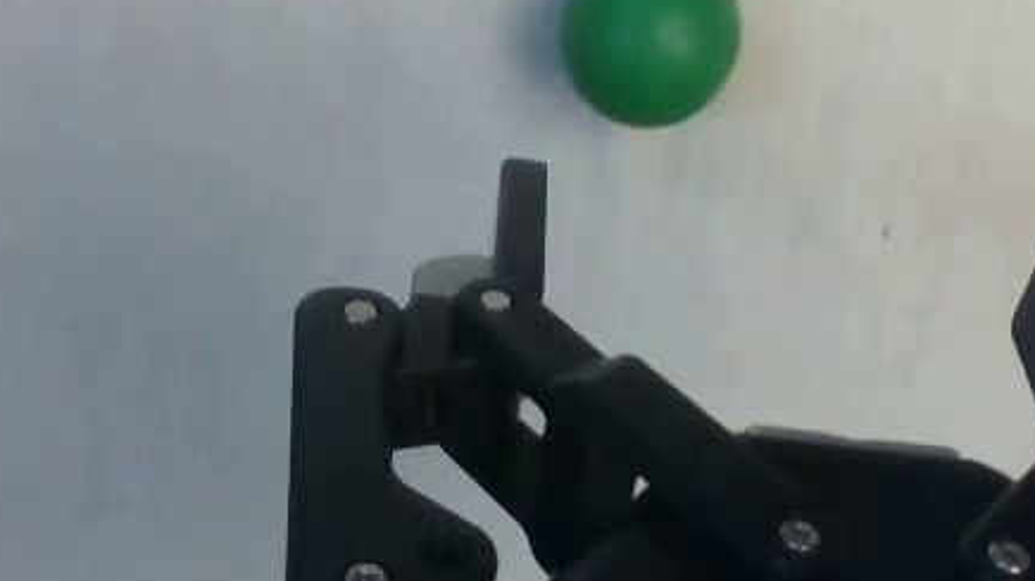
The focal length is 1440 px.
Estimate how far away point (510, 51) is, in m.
0.372
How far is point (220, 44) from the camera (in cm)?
36.8
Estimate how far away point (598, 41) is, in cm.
33.5
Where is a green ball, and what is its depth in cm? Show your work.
Location: (650, 13)
Edge pixels: (562, 29), (738, 29)
Span in pixels = 738 - 562 = 176 px
Actual span ≈ 4.1 cm
Depth = focal length * actual span / span in pixels = 1440 * 4.1 / 176 = 33.5 cm
